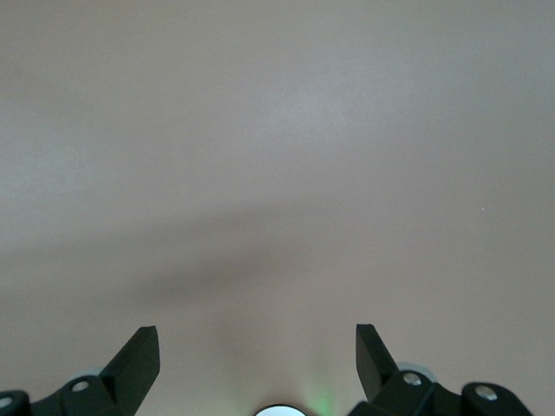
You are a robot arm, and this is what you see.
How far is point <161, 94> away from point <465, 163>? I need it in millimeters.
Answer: 588 millimetres
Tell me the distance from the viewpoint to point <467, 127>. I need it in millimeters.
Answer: 627 millimetres
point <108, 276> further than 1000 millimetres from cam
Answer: no
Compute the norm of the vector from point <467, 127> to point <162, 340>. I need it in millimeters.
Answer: 745 millimetres
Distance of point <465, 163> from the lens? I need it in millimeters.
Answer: 638 millimetres
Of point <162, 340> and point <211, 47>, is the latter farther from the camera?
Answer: no
